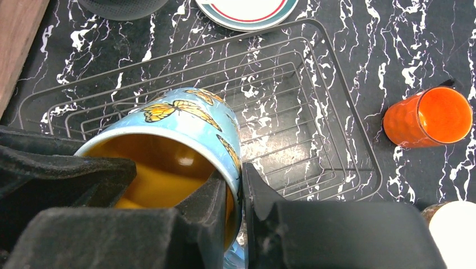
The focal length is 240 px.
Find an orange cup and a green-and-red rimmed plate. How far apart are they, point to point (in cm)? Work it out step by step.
Orange cup: pixel (429, 120), depth ≈ 42.1 cm
Green-and-red rimmed plate: pixel (242, 15), depth ≈ 43.2 cm
Gap in the image plane ≈ 37.7 cm
Depth gap = 43.2 - 42.1 = 1.1 cm
Straight-line distance = √(gap in the image plane² + depth gap²) = √(37.7² + 1.1²) = 37.7 cm
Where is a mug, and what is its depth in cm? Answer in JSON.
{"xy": [175, 135], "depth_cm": 10.5}
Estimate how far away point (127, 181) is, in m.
0.135
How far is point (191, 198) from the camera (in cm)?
9.0
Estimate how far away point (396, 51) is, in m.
0.459
